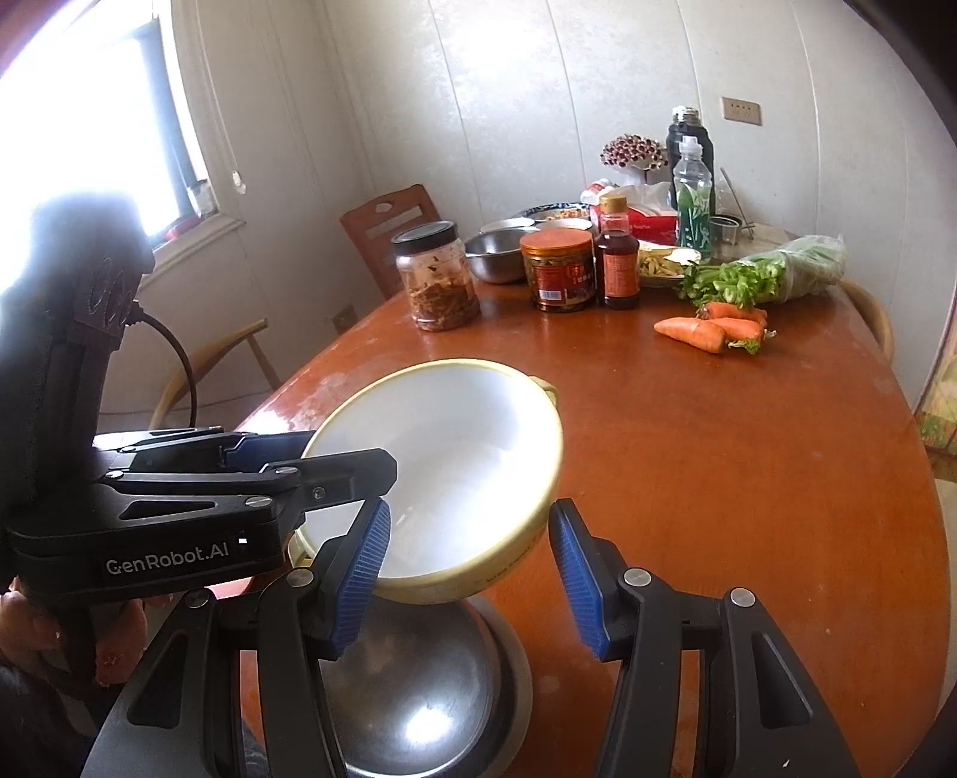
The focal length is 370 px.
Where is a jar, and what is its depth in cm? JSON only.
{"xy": [430, 252], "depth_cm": 43.6}
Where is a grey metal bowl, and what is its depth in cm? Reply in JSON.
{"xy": [493, 255], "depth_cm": 53.5}
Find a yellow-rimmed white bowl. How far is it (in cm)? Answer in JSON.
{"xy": [470, 430], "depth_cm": 17.5}
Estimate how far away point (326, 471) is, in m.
0.12
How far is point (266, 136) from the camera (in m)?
0.83
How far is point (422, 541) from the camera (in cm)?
14.8
